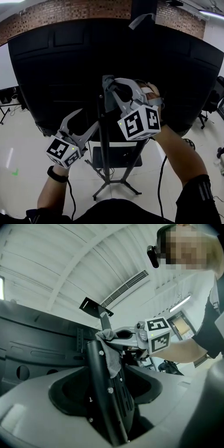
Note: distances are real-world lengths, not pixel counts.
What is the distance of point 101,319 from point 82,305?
19.4 centimetres

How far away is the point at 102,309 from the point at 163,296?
271.5 cm

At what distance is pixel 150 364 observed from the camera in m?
2.96

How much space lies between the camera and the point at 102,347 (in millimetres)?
180

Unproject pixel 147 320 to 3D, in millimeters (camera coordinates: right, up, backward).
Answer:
(112, 49, -195)

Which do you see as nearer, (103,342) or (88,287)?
(103,342)

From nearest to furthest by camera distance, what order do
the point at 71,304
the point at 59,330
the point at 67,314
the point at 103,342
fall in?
the point at 103,342 → the point at 59,330 → the point at 71,304 → the point at 67,314

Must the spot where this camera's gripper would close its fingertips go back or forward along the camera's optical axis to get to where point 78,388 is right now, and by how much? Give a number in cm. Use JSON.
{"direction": "back", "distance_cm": 3.1}

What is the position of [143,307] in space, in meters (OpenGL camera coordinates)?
(1.158, 1.030, -2.181)

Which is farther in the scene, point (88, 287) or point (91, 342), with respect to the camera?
point (88, 287)

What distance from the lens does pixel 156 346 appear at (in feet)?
0.53

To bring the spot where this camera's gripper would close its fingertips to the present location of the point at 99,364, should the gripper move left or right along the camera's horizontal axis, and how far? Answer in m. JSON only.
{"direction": "left", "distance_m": 0.028}

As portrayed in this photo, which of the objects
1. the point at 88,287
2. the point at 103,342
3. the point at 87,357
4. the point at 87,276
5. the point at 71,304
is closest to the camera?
the point at 87,357

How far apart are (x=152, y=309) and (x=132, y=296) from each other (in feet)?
5.47

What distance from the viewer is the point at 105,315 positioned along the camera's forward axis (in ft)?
1.29

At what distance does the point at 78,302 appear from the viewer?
1371mm

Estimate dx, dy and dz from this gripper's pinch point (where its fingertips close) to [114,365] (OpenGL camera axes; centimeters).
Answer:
(0.8, -3.0, -6.5)

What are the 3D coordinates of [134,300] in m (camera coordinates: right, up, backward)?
(0.542, 0.840, -1.423)

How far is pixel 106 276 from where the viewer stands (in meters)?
1.05

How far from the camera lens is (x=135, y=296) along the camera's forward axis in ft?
4.35

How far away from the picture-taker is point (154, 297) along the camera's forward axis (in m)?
1.58

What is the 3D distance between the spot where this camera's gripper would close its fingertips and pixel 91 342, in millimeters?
91

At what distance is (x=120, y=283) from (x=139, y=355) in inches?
64.36

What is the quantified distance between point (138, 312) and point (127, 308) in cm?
100.5

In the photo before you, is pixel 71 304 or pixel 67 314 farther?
pixel 67 314

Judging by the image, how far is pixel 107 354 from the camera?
0.17 m

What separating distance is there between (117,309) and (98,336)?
1.53 metres
